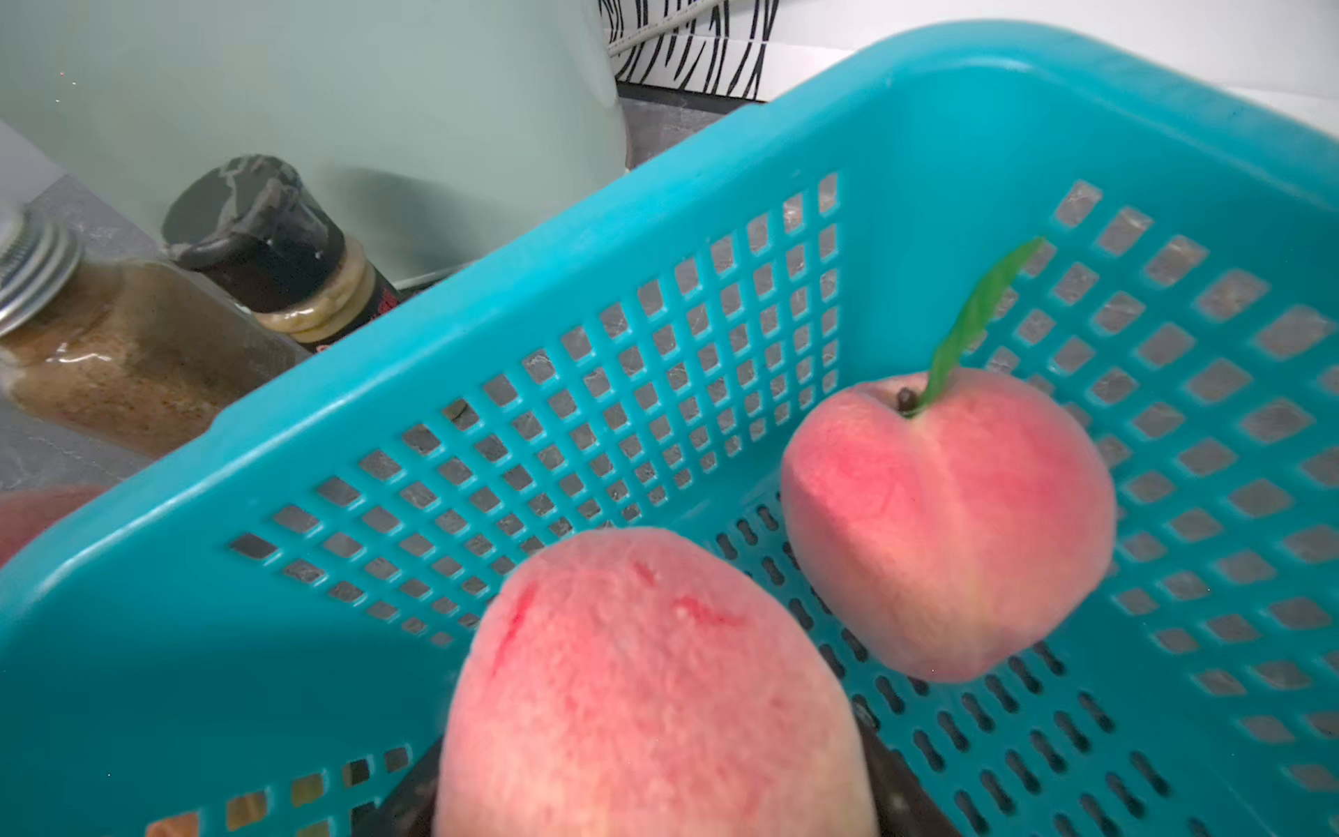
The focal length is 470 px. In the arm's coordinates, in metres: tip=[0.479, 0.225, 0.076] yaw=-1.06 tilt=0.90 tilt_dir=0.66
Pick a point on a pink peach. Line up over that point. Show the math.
Pink peach: at (653, 688)
Going straight down, the gripper lands at: (658, 683)
Error right in the picture ≈ 0.005 m
Error up in the picture ≈ 0.002 m
Picture right, in the arm's axes = (cos(yaw), sin(yaw)) = (cos(-1.06), sin(-1.06)) = (0.489, -0.872)
Picture up, in the arm's axes = (-sin(yaw), cos(yaw)) = (0.872, 0.489)
Move = error right × picture right + error up × picture up = 0.005 × (0.489, -0.872) + 0.002 × (0.872, 0.489) = (0.004, -0.003) m
New position = tip + move = (0.479, 0.225) + (0.004, -0.003) = (0.483, 0.222) m
Length of the move = √(0.004² + (-0.003)²) = 0.005 m
Lined up to begin with (within 0.02 m)? 0.005 < 0.02, so yes
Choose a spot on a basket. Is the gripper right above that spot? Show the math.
Basket: at (144, 688)
Going straight down, the gripper lands at: (658, 683)
Error right in the picture ≈ -0.108 m
Error up in the picture ≈ -0.003 m
Picture right, in the arm's axes = (cos(yaw), sin(yaw)) = (cos(-1.06), sin(-1.06)) = (0.489, -0.872)
Picture up, in the arm's axes = (-sin(yaw), cos(yaw)) = (0.872, 0.489)
Move = error right × picture right + error up × picture up = -0.108 × (0.489, -0.872) + (-0.003) × (0.872, 0.489) = (-0.055, 0.093) m
New position = tip + move = (0.479, 0.225) + (-0.055, 0.093) = (0.424, 0.318) m
Length of the move = √((-0.055)² + 0.093²) = 0.108 m
Lined up (within 0.02 m)? 0.108 ≥ 0.02, so no
